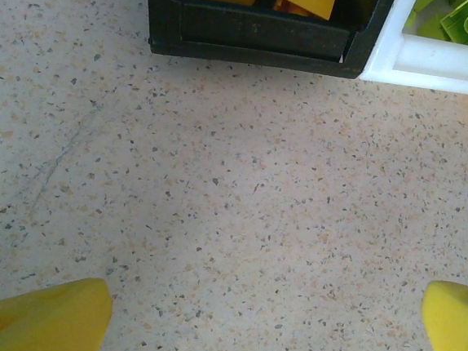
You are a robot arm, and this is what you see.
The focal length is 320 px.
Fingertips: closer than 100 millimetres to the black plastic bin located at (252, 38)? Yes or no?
No
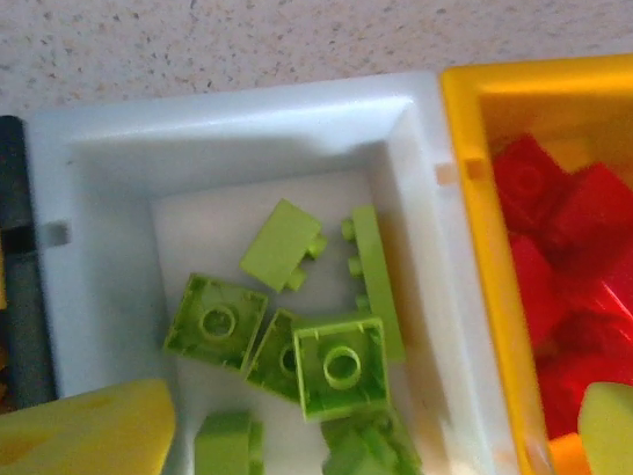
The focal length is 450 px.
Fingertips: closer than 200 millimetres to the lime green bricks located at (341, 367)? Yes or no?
Yes
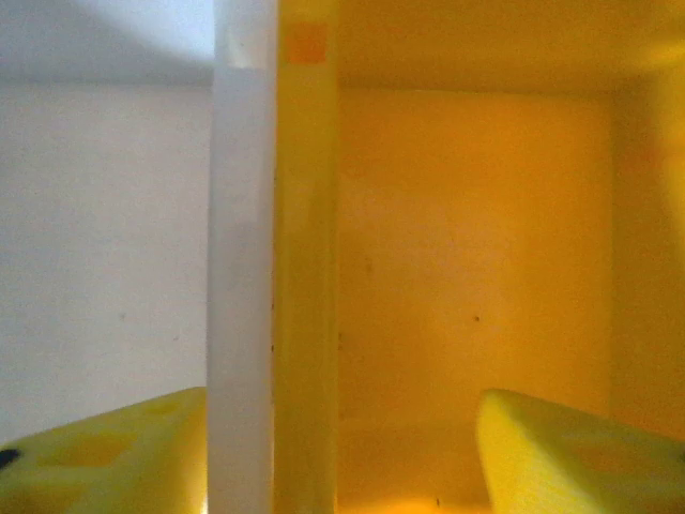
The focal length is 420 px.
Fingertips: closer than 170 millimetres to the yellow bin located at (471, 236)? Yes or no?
Yes
